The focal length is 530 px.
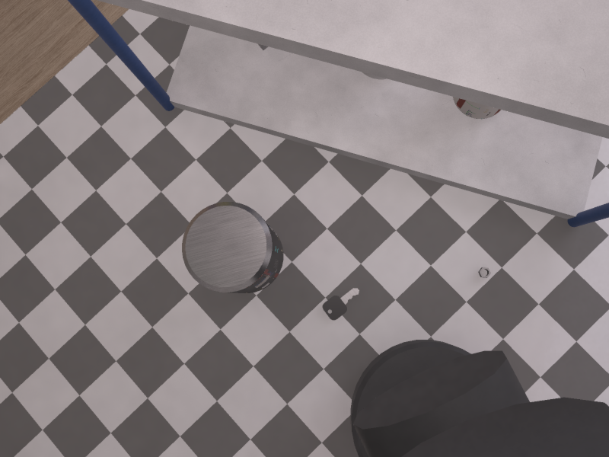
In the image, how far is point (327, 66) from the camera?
0.536 m

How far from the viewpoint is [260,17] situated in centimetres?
32.5

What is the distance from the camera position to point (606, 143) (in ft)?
1.737

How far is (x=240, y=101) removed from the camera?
0.536 metres

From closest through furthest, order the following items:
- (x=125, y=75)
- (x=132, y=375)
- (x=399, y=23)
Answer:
(x=399, y=23) → (x=132, y=375) → (x=125, y=75)

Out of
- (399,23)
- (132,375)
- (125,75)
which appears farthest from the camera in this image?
(125,75)

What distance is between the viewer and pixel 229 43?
0.545 meters

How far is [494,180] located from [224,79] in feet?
0.942

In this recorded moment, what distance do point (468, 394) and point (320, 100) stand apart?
0.333m

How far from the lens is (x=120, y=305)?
1.752 ft

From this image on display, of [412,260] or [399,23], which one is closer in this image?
[399,23]

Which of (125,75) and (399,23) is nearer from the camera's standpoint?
(399,23)

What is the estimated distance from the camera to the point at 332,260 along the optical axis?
529mm

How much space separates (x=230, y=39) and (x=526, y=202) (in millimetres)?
338

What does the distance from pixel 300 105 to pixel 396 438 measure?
13.35 inches

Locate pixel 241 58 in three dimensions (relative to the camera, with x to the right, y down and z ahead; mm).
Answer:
(-64, -174, 542)

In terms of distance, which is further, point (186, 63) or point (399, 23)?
point (186, 63)

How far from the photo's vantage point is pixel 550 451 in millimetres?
184

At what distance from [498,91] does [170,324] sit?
1.229ft

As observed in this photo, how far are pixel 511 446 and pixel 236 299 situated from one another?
35.8cm

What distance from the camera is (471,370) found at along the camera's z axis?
0.339 meters

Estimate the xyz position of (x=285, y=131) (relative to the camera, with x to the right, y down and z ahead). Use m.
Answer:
(-0.019, -0.097, 0.530)

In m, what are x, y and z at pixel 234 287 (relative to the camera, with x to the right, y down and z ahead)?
(-0.056, 0.047, 0.421)
